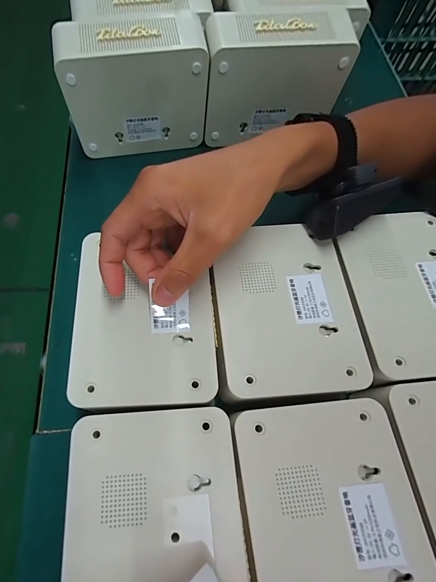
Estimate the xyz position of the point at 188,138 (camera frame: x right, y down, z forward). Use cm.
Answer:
(-3.9, -17.5, 35.0)

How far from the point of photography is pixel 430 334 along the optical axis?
234mm

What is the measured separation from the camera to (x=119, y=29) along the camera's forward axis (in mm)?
268

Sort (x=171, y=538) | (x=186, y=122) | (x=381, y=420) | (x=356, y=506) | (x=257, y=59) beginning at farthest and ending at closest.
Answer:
1. (x=186, y=122)
2. (x=257, y=59)
3. (x=381, y=420)
4. (x=356, y=506)
5. (x=171, y=538)

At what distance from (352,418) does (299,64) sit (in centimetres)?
31.7

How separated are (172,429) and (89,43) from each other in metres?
0.329

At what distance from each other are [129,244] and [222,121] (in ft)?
0.716

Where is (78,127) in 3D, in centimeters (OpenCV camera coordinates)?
(-15.0, -17.0, 30.3)

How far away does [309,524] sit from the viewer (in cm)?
16.8

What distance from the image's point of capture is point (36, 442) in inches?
8.26

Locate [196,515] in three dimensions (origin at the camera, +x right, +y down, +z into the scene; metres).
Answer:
(-0.014, 0.135, 0.163)

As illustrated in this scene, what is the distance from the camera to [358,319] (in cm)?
23.1

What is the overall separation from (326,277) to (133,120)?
25.6cm

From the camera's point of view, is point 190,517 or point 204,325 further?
point 204,325

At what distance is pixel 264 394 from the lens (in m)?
0.200

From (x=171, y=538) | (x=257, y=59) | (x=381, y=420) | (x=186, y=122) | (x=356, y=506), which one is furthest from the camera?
(x=186, y=122)

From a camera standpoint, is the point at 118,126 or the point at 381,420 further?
the point at 118,126

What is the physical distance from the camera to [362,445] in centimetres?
19.4

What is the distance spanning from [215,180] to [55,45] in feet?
0.708

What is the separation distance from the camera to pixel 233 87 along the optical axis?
30.9 centimetres

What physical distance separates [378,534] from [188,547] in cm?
11.2

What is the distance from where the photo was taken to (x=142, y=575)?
145 millimetres

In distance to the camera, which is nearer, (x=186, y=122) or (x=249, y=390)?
(x=249, y=390)
